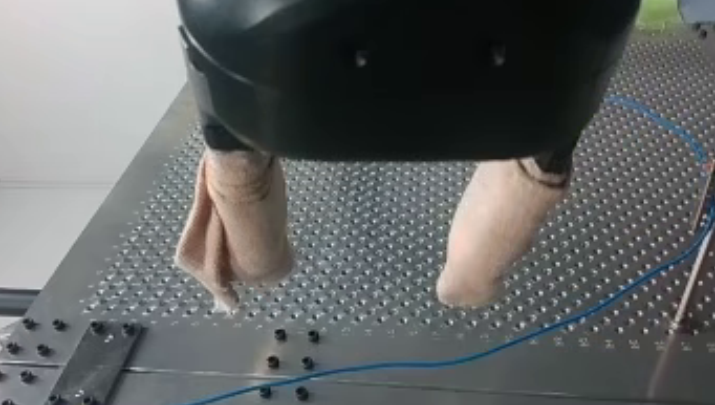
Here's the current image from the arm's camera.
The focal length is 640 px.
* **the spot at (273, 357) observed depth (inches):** 21.3
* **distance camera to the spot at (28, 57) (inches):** 68.4
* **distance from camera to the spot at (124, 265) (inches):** 25.8
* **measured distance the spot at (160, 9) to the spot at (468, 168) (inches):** 44.4
